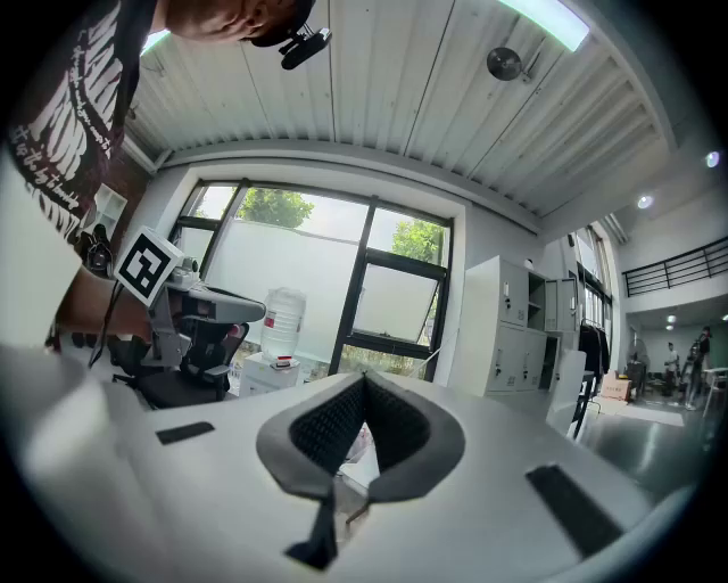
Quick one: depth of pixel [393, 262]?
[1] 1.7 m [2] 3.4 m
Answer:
[1] 1.7 m
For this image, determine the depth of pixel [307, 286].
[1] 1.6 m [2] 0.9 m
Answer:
[1] 1.6 m
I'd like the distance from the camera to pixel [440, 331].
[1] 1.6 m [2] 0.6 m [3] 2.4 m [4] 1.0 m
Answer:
[1] 1.6 m
